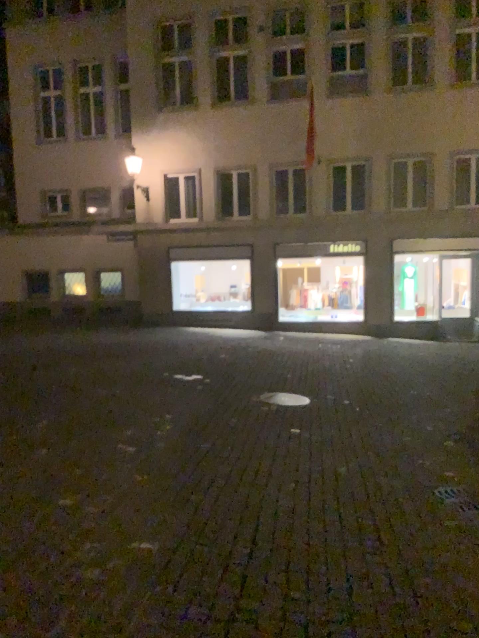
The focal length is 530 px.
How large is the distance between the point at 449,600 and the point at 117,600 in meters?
1.71

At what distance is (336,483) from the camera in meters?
4.46

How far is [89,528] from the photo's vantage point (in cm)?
344

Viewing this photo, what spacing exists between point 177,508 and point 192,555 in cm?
69

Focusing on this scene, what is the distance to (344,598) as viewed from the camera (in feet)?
9.11

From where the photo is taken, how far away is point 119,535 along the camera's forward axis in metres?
3.36

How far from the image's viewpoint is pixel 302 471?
4746mm

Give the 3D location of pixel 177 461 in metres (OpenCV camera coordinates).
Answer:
(-0.56, 1.36, 4.88)

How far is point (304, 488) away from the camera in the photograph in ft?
14.2

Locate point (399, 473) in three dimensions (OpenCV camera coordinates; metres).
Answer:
(1.42, 1.43, 4.74)

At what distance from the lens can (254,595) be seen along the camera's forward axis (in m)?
2.79

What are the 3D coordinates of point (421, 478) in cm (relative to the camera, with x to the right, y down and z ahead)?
(159, 144, 463)

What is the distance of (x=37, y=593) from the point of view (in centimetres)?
271

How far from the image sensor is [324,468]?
15.8 feet
